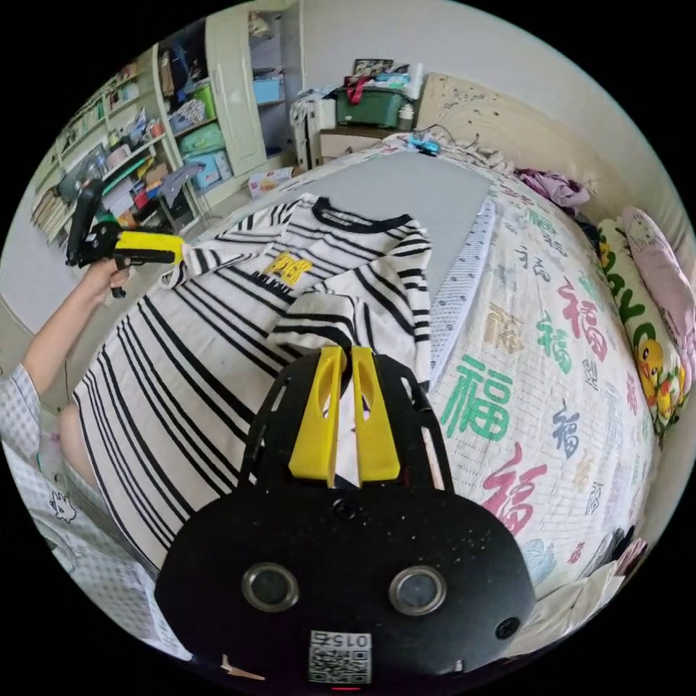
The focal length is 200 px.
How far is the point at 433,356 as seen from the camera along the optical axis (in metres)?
0.302

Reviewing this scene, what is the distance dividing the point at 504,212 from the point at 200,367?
3.645ft

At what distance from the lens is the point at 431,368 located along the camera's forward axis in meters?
0.293

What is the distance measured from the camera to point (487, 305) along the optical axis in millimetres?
348

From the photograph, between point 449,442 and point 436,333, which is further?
point 436,333

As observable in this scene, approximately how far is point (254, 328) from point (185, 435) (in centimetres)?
20.9

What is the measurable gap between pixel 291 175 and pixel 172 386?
229.3cm

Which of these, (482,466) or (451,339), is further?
(451,339)

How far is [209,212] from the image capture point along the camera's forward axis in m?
1.654

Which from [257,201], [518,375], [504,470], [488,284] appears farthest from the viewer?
[257,201]

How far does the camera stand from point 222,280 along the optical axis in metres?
0.371

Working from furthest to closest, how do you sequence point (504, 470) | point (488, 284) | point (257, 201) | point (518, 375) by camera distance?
point (257, 201)
point (488, 284)
point (518, 375)
point (504, 470)

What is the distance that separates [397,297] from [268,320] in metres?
0.221

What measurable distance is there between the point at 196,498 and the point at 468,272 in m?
0.650

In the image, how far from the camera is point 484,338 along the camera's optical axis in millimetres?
318

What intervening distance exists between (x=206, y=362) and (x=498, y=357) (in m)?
0.501

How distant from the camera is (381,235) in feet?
1.349

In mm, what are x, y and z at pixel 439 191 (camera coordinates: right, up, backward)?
(343, 585, -565)

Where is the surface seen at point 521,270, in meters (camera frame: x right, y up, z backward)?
(0.470, 0.216, -0.399)

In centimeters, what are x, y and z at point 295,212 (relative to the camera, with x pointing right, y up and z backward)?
(-13.7, 37.6, -46.6)

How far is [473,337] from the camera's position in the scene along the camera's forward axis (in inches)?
12.56

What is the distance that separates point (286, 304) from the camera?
1.104 ft

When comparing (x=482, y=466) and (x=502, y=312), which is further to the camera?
(x=502, y=312)
